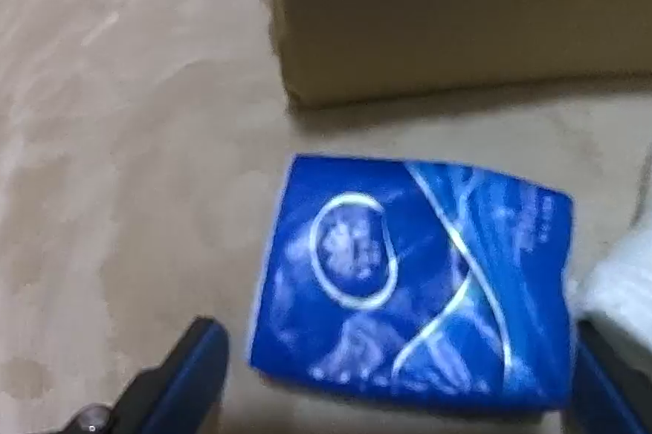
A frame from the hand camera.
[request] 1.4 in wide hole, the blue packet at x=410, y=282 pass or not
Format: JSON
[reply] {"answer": false}
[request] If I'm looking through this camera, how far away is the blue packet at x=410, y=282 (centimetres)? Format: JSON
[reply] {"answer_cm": 9.9}
